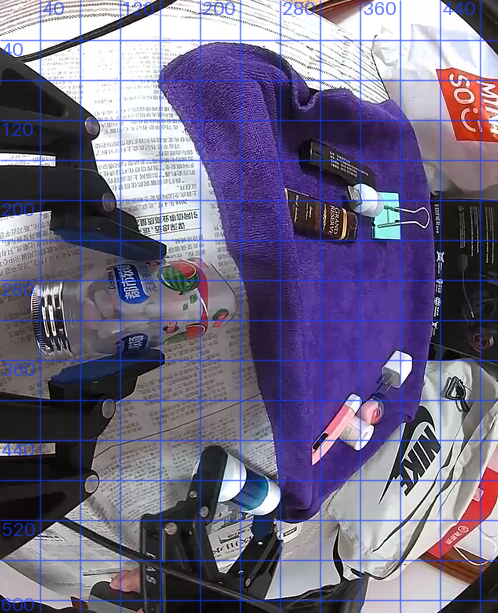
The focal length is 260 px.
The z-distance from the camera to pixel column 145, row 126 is 102 mm.
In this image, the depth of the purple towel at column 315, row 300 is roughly 178 mm.
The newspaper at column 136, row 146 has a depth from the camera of 103 mm.
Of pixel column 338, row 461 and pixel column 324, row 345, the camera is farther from pixel column 338, row 461.
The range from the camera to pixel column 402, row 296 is 250 mm.
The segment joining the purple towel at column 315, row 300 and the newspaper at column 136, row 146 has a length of 147 mm.
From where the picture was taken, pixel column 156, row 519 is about 93 mm away.
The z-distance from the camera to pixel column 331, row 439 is 212 mm.
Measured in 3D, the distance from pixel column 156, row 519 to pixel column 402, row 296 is 290 mm.
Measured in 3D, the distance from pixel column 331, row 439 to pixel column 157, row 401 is 167 mm.
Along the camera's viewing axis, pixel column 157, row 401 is 135 mm out.
